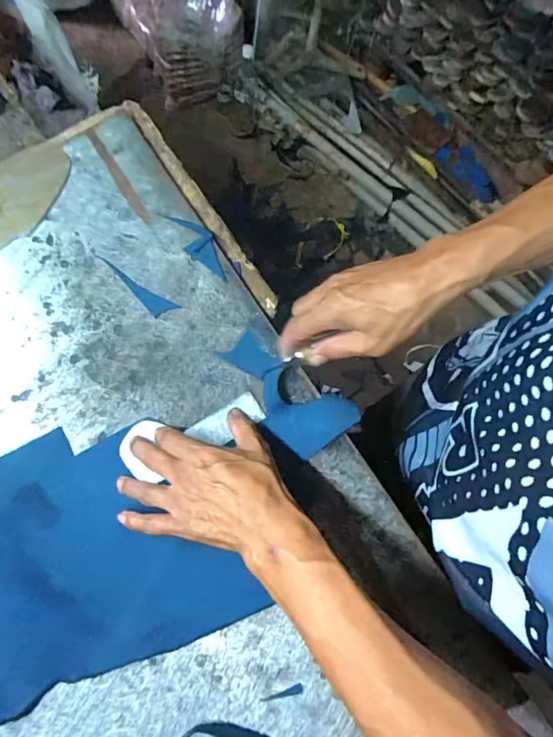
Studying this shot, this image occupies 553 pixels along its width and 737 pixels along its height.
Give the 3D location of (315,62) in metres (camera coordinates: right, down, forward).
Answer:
(0.134, -1.053, 1.617)

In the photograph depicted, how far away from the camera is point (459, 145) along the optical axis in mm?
1506

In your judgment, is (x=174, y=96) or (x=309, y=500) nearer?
(x=309, y=500)

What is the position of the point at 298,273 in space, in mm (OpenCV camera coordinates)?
(73, -321, 1585)

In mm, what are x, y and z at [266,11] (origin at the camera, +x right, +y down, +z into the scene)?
(-34, -1251, 1648)

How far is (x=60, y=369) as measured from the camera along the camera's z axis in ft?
1.543

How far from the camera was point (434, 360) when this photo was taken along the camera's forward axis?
22.93 inches

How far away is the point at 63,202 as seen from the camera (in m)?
0.517

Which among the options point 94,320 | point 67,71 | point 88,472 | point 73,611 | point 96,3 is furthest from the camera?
point 96,3

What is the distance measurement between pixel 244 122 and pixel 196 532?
162.6 centimetres

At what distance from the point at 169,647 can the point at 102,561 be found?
0.091 meters

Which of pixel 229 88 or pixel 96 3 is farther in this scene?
pixel 96 3

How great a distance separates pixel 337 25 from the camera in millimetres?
1553

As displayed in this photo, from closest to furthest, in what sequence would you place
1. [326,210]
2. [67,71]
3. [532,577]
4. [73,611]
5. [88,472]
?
1. [532,577]
2. [73,611]
3. [88,472]
4. [67,71]
5. [326,210]

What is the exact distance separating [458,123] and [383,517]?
57.92 inches

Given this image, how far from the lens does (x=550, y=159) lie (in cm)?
136.8

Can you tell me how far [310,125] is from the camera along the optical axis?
164.4 cm

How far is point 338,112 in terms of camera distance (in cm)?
163.7

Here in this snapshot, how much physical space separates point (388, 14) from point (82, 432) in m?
1.603

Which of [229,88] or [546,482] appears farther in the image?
[229,88]

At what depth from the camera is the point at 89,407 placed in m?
0.459

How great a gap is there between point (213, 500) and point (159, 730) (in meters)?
0.201

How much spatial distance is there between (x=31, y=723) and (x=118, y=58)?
2.101 metres
